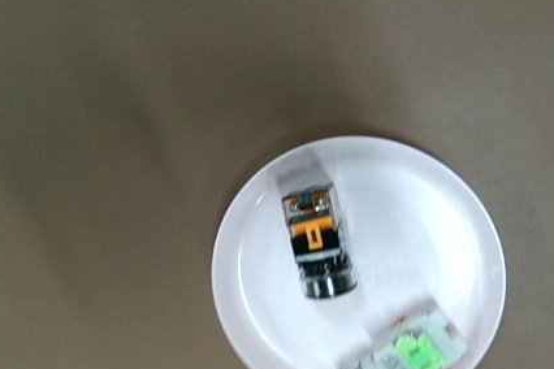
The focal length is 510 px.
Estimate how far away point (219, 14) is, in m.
0.31
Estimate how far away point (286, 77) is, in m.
0.31
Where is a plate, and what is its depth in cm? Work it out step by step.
Position in the image: (422, 238)
Opposite edges: (212, 277), (505, 277)
Size in pixels = 505 − 212 = 293 px
True size ≈ 18.3 cm
Distance from the camera = focal length × true size ÷ size in pixels = 510 × 18.3 ÷ 293 = 31.9 cm
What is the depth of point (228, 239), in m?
0.33
